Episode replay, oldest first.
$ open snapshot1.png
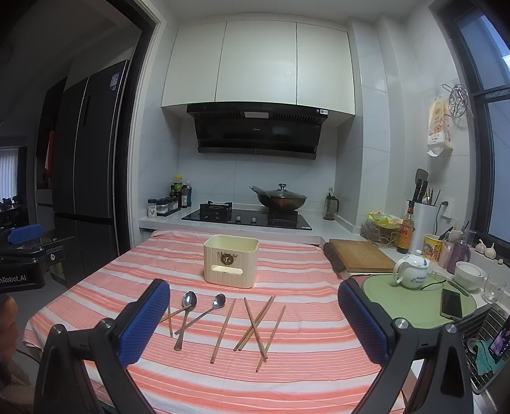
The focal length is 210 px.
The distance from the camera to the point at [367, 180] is 1.040 m.
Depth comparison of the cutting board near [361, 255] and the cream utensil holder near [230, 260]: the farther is the cutting board.
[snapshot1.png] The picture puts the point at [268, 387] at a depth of 0.246 m.
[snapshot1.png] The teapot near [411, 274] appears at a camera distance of 0.425 m.
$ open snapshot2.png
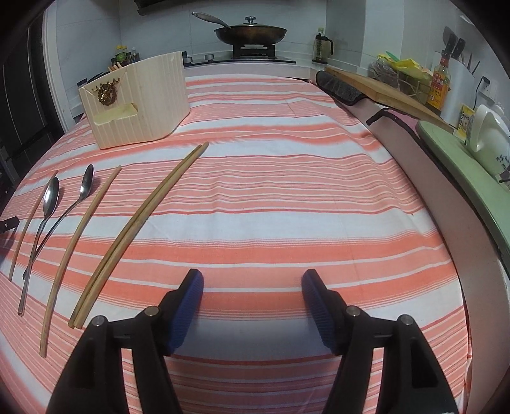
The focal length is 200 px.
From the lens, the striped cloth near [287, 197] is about 0.166 m away.
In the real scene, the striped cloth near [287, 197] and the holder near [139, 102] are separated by 0.229 m, point to point.
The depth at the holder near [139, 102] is 0.196 m.
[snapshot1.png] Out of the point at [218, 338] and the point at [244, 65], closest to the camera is the point at [218, 338].
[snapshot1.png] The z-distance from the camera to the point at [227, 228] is 1.048 m.
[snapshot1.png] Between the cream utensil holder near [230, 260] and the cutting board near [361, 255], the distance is 0.493 m.
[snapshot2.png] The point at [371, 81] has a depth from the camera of 0.306 m.
